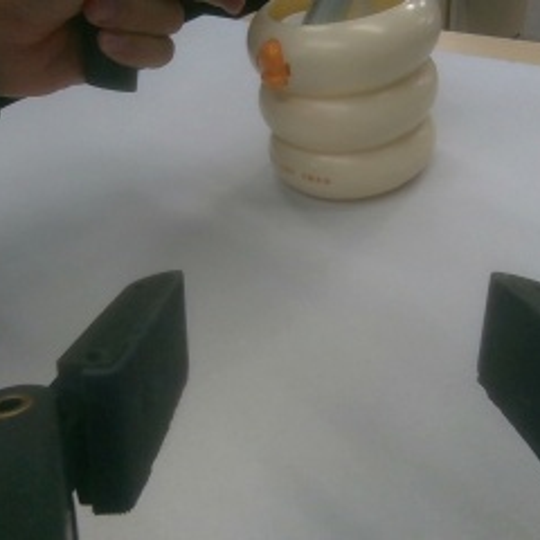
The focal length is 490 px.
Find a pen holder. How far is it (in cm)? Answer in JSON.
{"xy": [347, 70], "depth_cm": 23.3}
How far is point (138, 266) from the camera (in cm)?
27.7
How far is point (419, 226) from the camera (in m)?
0.267
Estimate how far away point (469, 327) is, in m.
0.215
